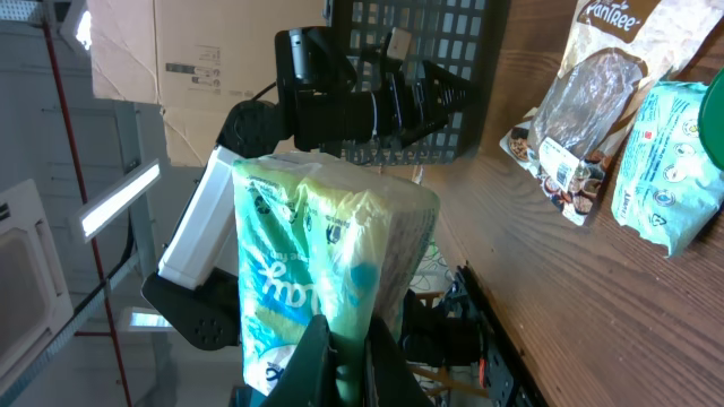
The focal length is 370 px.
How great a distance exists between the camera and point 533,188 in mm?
471

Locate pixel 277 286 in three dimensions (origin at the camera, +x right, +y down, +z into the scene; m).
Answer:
(-0.022, 0.024, 0.102)

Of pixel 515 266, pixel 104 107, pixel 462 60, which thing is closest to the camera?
pixel 515 266

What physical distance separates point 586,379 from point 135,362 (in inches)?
202.04

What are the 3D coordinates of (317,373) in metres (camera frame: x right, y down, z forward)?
(-0.007, 0.031, 0.066)

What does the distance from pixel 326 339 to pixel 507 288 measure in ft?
1.621

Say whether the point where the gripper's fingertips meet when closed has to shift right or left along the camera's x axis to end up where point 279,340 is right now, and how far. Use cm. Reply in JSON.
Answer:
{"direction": "left", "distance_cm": 2.2}

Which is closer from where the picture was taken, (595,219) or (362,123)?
(595,219)

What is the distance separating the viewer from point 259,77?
2.944 feet

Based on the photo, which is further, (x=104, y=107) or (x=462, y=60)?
(x=104, y=107)

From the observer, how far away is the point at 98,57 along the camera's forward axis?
84.4 cm

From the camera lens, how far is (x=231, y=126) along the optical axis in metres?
0.400

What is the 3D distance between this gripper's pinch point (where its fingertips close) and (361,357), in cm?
1.2

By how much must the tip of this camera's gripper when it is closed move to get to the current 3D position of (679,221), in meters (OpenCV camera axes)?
(0.221, -0.021, 0.155)

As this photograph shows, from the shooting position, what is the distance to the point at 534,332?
1.450 ft

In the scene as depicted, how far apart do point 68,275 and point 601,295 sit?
14.496 feet

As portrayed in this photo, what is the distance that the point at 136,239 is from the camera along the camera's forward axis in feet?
12.153

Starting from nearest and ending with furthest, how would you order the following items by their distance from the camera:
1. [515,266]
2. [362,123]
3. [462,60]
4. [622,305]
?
[622,305] < [362,123] < [515,266] < [462,60]

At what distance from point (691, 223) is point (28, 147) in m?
4.087

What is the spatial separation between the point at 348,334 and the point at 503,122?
21.72 inches

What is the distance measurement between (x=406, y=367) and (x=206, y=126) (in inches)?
38.46

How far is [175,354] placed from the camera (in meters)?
4.385

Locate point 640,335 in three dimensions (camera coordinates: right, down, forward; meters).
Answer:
(0.230, 0.109, 0.296)

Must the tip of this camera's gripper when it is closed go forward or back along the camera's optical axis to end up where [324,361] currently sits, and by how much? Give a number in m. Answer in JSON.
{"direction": "back", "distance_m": 0.025}

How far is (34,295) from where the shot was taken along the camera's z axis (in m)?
2.354

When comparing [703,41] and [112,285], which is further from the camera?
[112,285]

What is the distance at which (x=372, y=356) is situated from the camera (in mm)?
71
